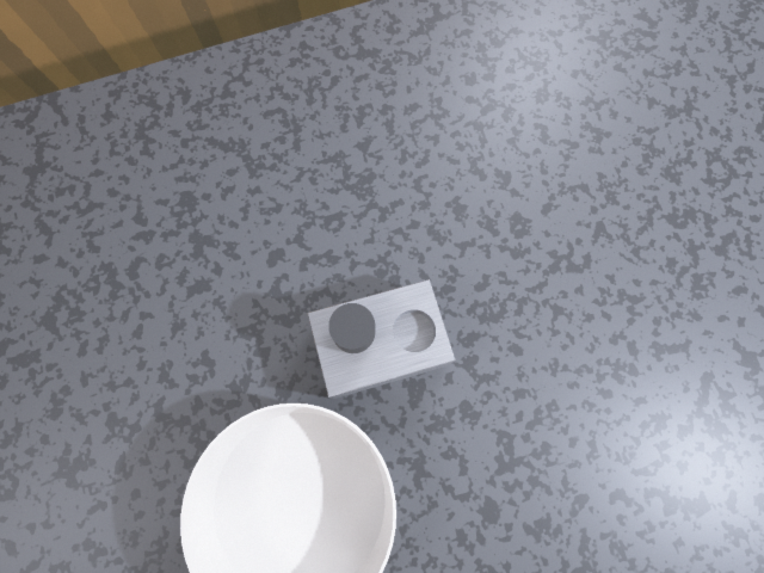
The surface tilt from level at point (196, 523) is 85 degrees.
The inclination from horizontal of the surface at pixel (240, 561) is 1 degree.
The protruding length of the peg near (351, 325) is 0.9 inches.
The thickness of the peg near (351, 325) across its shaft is 1.0 inches.
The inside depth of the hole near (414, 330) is 0.4 inches.
